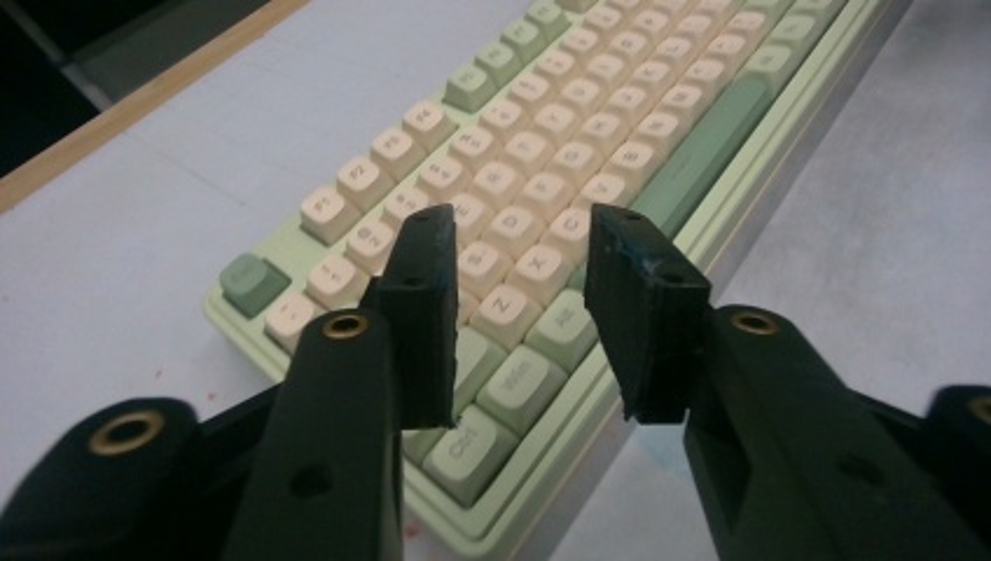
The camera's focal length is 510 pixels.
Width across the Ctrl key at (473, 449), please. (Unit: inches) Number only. 0.7
